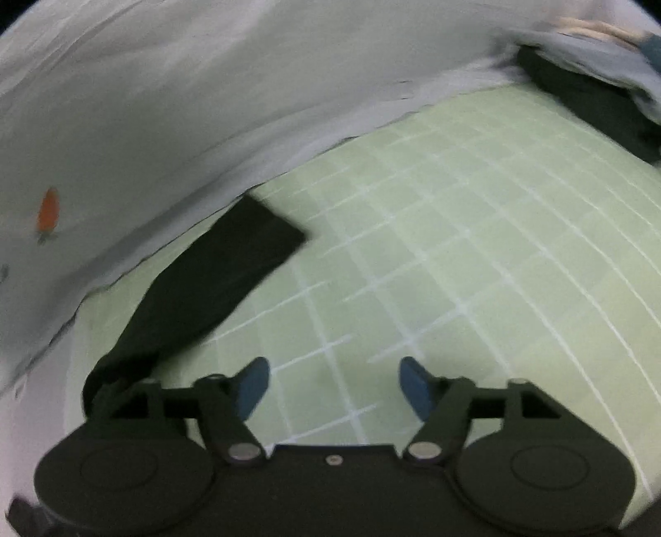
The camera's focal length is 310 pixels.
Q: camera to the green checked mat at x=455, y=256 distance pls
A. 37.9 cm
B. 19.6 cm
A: B
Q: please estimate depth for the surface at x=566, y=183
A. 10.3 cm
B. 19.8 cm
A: B
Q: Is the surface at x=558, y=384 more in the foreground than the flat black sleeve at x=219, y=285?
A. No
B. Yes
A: B
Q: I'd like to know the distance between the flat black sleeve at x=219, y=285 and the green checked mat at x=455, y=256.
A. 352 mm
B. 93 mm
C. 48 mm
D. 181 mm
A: D
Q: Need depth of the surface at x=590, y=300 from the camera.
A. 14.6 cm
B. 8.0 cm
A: A
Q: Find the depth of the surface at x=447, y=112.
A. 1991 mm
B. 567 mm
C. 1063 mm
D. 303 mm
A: D
